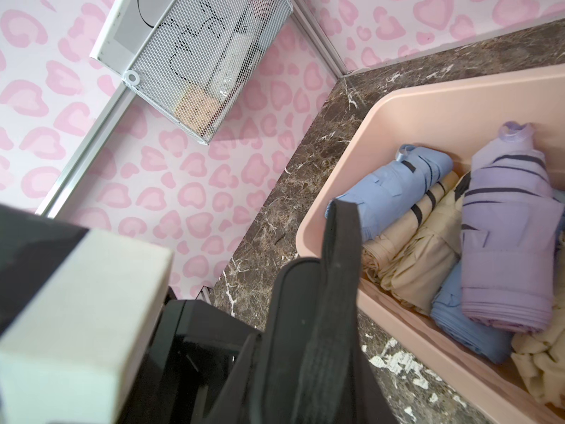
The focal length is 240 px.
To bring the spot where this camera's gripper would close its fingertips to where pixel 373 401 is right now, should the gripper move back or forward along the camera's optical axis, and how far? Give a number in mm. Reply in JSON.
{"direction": "back", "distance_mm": 31}

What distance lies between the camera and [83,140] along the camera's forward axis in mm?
471

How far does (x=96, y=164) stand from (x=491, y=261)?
677 mm

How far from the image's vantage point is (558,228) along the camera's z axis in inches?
6.99

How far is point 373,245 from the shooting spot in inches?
10.53

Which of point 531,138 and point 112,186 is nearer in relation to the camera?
point 531,138

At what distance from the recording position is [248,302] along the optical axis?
53.3 cm

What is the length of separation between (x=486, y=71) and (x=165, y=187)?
677 millimetres

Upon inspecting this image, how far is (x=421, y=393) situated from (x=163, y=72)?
58.9 cm

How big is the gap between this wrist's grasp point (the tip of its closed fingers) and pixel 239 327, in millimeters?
27

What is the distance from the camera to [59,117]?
1.556 ft

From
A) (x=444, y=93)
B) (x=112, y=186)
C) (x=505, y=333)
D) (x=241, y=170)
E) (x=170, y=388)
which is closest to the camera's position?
(x=170, y=388)

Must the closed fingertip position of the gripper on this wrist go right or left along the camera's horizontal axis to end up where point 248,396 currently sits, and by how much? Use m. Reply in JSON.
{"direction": "left", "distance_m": 0.017}

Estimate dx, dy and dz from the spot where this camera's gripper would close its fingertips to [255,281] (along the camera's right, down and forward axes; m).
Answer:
(-0.069, 0.099, 0.455)

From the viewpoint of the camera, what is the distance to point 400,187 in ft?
0.849

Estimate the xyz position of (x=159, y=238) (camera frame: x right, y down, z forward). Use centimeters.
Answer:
(-31.9, 6.4, 62.3)

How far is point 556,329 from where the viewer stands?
0.541 feet

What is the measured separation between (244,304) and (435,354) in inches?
17.61

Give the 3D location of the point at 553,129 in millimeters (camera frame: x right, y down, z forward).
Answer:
(228, -65, 196)

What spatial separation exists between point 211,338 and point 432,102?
288mm

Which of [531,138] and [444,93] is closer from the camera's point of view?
[531,138]

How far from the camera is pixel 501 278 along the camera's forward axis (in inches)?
6.95

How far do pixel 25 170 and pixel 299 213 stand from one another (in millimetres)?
554

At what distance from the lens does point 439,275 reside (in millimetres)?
255

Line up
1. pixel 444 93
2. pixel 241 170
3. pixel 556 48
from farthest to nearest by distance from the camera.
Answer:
pixel 241 170 → pixel 556 48 → pixel 444 93

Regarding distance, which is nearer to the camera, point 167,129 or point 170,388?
point 170,388

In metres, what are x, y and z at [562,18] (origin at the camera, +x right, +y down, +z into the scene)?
(0.394, -0.253, 0.328)
